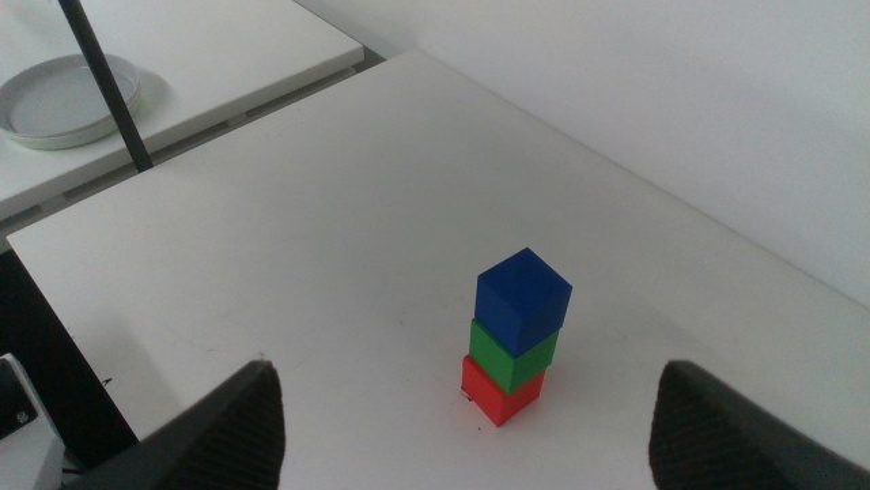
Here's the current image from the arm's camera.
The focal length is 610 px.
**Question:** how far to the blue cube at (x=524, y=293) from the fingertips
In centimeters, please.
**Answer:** About 31.8 centimeters

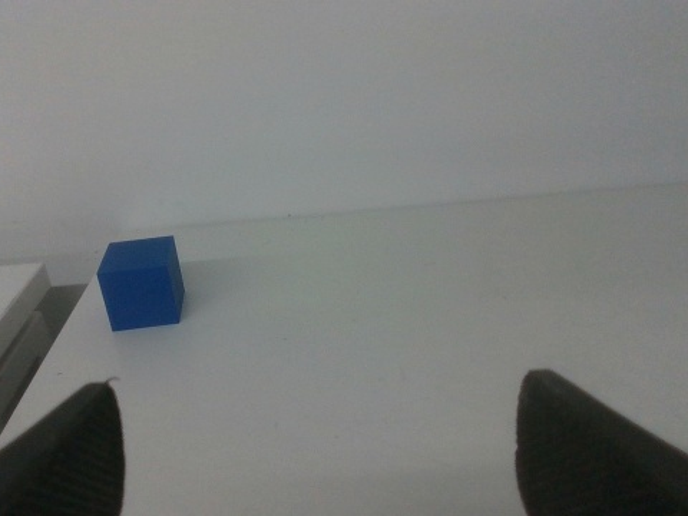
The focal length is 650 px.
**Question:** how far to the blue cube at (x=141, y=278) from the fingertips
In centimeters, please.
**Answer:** About 36.6 centimeters

